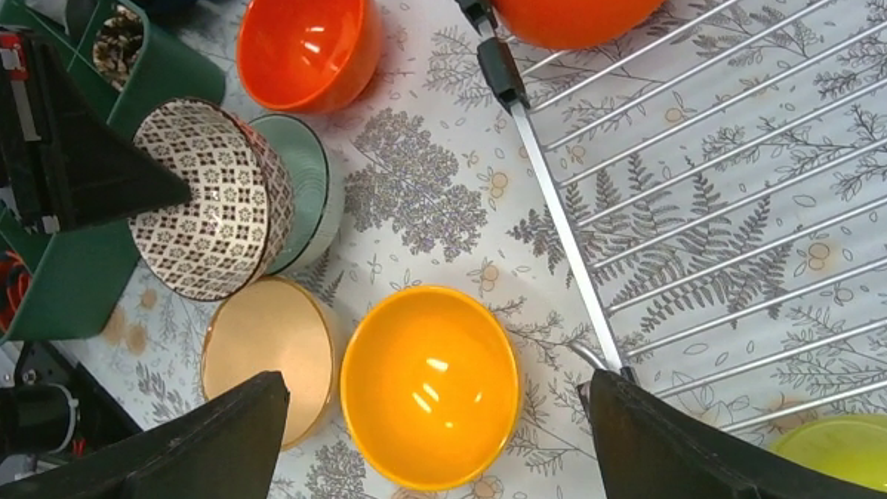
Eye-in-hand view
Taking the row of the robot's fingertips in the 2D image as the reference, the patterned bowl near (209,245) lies above it.
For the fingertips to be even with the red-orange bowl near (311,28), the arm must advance 34.5 cm.
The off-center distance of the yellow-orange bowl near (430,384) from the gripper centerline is 0.6 cm to the left.
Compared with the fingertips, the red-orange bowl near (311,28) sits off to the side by 9.5 cm to the left.
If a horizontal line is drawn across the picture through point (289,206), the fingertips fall below it.
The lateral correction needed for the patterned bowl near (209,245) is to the left.
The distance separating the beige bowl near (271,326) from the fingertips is 26.7 cm.
